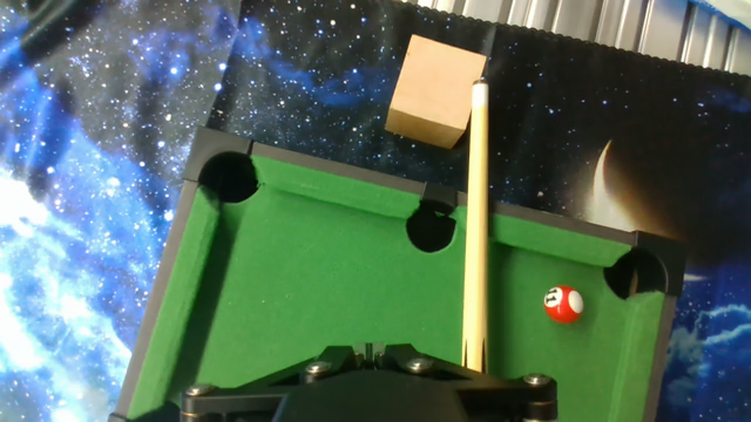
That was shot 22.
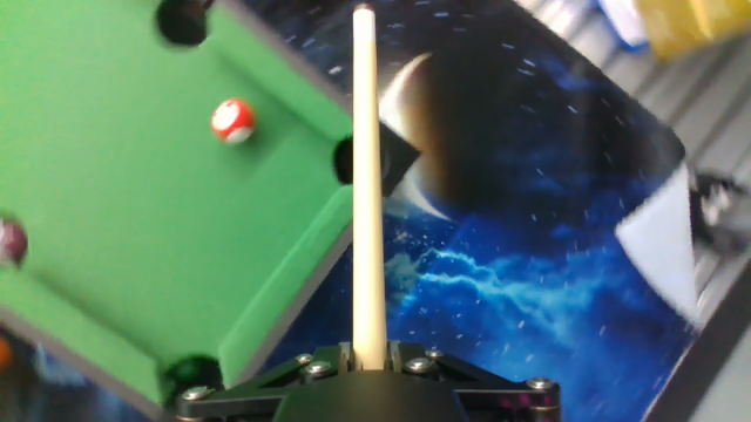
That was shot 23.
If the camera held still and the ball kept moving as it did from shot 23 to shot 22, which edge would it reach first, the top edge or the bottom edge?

The bottom edge

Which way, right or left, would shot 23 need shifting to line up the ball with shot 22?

Right

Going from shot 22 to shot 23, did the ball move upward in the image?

Yes

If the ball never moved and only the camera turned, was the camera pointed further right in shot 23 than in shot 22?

Yes

